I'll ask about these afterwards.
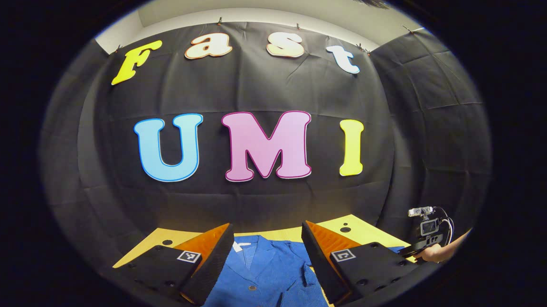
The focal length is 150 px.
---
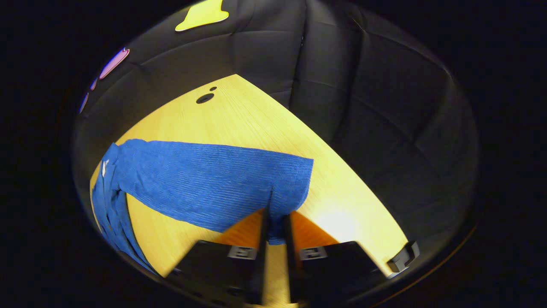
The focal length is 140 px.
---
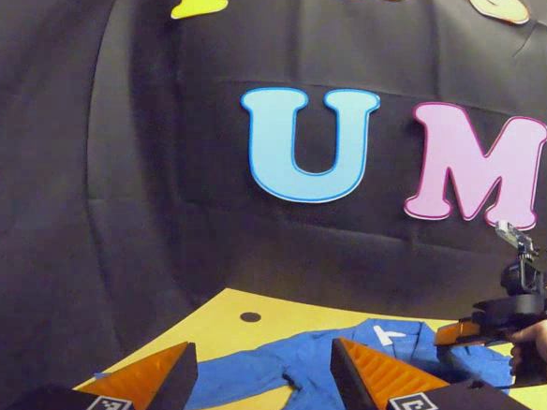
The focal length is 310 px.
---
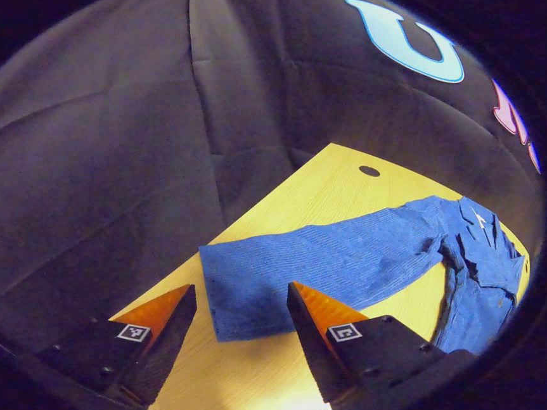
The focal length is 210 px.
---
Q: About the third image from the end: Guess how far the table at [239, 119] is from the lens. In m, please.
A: 0.247
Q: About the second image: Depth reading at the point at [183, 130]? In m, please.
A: 0.243
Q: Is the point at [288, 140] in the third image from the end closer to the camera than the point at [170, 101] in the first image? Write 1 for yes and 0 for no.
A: 1
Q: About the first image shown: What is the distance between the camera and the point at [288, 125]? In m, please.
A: 0.599
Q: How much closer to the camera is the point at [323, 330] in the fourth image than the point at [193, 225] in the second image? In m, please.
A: 0.060
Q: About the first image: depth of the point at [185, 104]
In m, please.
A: 0.509
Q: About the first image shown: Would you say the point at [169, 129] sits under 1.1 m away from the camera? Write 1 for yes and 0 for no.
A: 1
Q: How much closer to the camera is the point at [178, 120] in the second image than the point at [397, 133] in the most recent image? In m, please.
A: 0.132
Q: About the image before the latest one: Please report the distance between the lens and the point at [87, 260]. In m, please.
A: 0.633
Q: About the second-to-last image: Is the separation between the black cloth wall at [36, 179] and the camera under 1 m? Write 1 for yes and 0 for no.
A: 1
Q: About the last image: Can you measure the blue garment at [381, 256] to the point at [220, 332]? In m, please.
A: 0.193
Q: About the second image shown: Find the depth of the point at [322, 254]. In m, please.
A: 0.055
